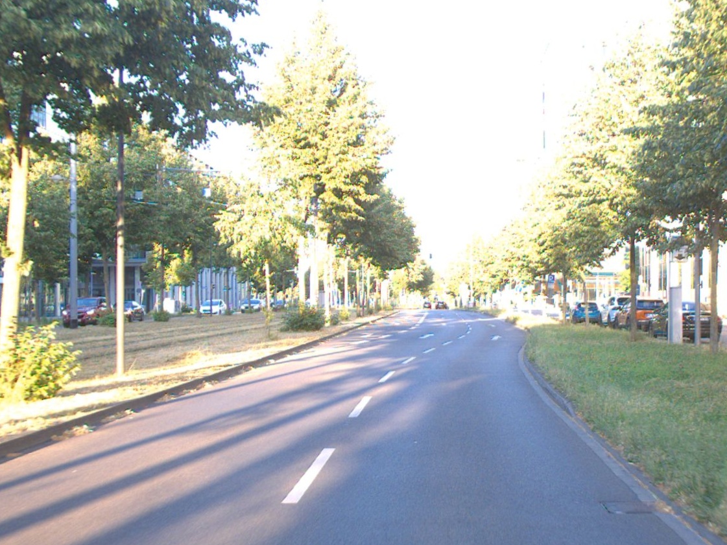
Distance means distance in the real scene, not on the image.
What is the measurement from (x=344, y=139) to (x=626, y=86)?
12592 mm

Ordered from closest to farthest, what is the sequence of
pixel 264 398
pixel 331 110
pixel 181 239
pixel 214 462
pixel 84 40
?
1. pixel 214 462
2. pixel 84 40
3. pixel 264 398
4. pixel 331 110
5. pixel 181 239

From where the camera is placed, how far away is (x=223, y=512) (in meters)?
7.93

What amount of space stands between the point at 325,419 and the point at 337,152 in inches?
1096

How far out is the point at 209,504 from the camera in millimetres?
8122

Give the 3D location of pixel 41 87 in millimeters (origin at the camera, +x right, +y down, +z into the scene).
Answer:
(-3784, -2078, 12937)

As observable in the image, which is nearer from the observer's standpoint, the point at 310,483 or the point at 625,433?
the point at 310,483

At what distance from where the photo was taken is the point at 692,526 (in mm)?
7318

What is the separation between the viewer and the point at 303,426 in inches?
517

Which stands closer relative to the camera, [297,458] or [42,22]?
[297,458]

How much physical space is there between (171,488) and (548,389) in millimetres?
10688

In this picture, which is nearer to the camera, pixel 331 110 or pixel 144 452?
pixel 144 452

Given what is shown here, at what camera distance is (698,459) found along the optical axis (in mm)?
9193

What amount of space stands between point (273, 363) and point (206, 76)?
1229cm

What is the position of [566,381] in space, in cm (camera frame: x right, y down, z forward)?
(337, 172, 1712)

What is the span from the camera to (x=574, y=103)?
33218mm

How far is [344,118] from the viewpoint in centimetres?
4116

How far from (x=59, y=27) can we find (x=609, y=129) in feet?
70.8

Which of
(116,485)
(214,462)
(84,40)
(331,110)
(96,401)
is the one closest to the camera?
(116,485)

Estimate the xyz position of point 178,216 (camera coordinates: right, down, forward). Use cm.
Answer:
(-1091, -314, 6368)

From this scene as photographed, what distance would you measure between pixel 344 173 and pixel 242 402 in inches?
1014

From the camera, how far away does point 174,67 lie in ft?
45.8

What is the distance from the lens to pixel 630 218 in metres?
30.9
